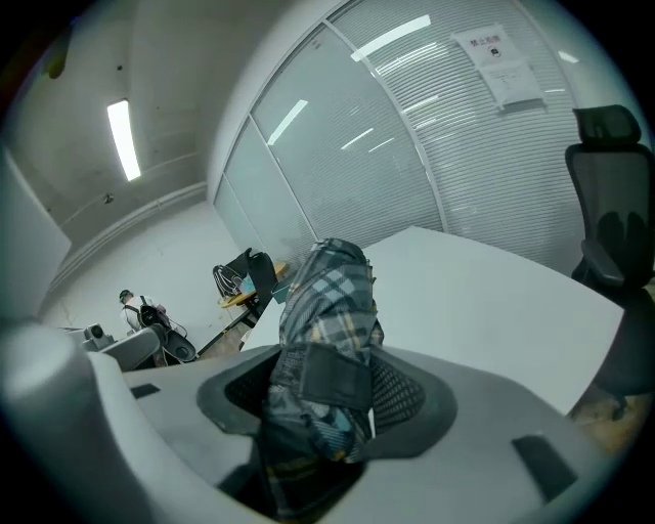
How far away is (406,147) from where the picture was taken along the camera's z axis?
696 mm

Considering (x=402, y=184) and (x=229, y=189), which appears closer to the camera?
(x=402, y=184)

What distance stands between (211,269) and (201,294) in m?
0.482

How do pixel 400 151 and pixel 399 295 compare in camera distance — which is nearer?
pixel 399 295

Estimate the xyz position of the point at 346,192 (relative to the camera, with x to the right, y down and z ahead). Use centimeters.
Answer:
(13.2, -52.8, 106.5)

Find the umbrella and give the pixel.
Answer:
[328, 308]

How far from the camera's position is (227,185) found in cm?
182.3

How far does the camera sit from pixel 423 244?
609mm

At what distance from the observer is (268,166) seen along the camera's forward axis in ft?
4.238

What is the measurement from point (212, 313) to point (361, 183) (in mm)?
3101

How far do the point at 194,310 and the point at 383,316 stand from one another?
3.166m

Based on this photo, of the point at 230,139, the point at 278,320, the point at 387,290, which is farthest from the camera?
the point at 230,139

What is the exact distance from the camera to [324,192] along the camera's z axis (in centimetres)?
115.8

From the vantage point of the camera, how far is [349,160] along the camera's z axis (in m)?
0.915

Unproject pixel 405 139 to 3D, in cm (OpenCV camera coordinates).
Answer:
(43.2, -70.1, 67.1)

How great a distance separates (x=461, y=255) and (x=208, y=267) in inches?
129.08

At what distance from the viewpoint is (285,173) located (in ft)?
4.097

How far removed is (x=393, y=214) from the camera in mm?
965
